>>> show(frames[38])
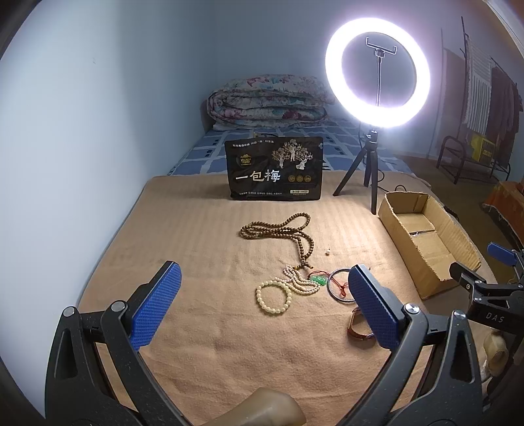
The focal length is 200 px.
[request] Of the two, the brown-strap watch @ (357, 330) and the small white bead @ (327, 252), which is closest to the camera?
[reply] I'd say the brown-strap watch.
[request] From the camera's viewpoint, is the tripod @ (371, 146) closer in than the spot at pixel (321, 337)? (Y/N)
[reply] N
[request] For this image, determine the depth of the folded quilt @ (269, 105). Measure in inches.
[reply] It's about 41.3 in away.
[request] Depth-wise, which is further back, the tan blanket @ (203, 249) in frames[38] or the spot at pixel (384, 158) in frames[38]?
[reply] The spot at pixel (384, 158) in frames[38], I'd say.
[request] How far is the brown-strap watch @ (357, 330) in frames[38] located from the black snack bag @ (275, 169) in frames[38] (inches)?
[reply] The distance is about 15.4 in.
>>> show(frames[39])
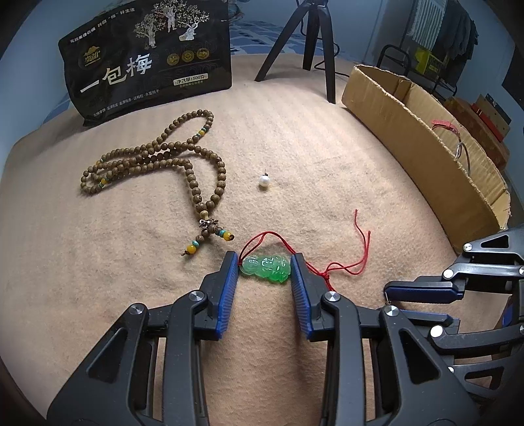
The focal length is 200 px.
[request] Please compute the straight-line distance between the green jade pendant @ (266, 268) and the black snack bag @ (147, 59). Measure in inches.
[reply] About 10.9 in apart.
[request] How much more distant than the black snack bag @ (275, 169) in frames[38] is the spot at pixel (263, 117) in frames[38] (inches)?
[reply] About 23.6 in further away.
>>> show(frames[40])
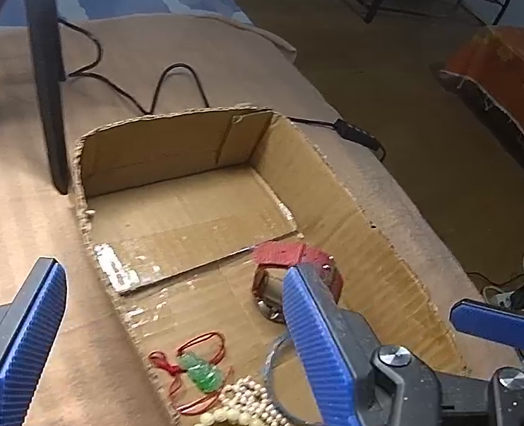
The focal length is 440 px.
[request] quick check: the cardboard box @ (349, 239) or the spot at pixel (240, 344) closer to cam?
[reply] the spot at pixel (240, 344)
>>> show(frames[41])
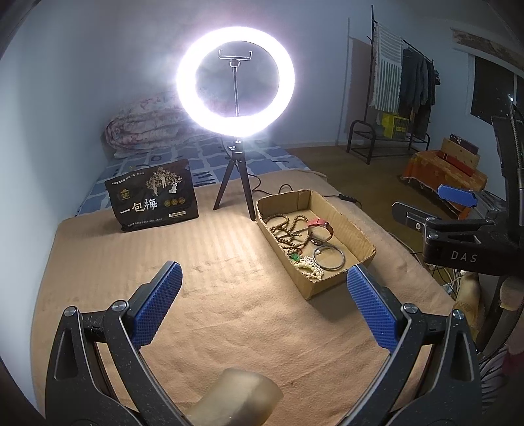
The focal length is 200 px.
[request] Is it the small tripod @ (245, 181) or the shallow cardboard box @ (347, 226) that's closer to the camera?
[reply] The shallow cardboard box sits closer.
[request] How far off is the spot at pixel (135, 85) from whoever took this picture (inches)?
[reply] It's about 41.0 in away.
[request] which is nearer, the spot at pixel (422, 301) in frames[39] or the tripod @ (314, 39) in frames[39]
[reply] Going with the spot at pixel (422, 301) in frames[39].
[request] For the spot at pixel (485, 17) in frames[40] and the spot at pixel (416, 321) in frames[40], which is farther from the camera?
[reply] The spot at pixel (485, 17) in frames[40], by depth.
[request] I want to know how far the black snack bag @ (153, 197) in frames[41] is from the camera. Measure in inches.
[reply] The black snack bag @ (153, 197) in frames[41] sits about 18.5 in away.
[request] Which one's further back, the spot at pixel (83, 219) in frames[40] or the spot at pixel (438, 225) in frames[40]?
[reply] I'd go with the spot at pixel (438, 225) in frames[40].
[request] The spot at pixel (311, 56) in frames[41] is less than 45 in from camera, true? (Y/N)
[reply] N
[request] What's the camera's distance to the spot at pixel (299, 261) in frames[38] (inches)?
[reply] That's 14.0 in.
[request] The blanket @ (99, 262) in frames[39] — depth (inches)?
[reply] 4.3 in from the camera.
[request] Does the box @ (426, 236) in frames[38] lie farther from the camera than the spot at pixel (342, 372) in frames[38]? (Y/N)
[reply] Y
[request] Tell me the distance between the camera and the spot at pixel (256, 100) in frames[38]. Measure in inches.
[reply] 40.5 in from the camera.
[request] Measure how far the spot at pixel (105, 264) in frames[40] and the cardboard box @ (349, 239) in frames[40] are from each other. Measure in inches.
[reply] Best guess: 6.7 in.
